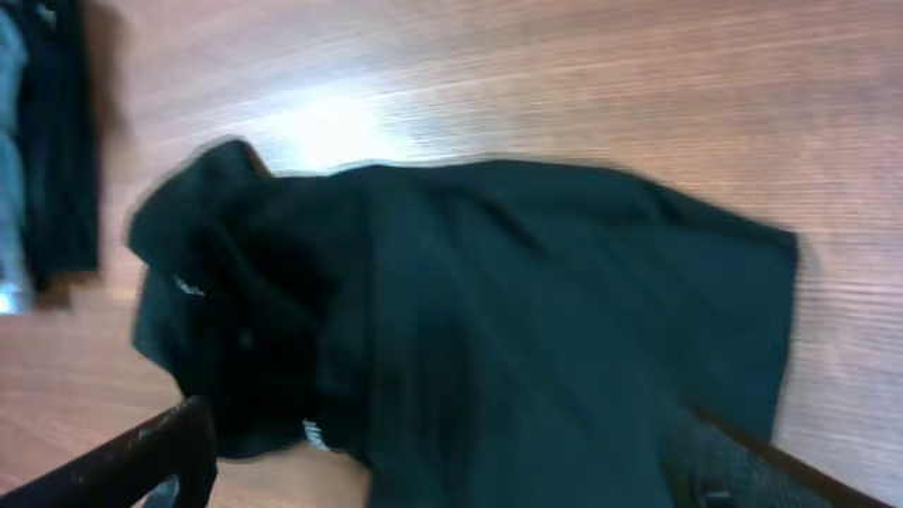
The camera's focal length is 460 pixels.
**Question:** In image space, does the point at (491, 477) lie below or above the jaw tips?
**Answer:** The point at (491, 477) appears below the jaw tips in the photo.

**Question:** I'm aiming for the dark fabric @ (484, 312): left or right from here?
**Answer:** The dark fabric @ (484, 312) is positioned to the gripper's right.

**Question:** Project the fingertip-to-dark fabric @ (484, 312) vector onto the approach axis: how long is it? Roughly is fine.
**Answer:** The remaining forward travel before the fingers are even with the dark fabric @ (484, 312) is 5 inches.

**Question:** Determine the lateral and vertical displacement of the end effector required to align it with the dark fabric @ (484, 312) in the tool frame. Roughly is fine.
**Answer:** Aligning the claw with the dark fabric @ (484, 312) in the gripper frame takes 1 inch right and 2 inches down.

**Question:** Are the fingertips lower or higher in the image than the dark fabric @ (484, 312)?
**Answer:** In the image, the fingertips appear lower than the dark fabric @ (484, 312).

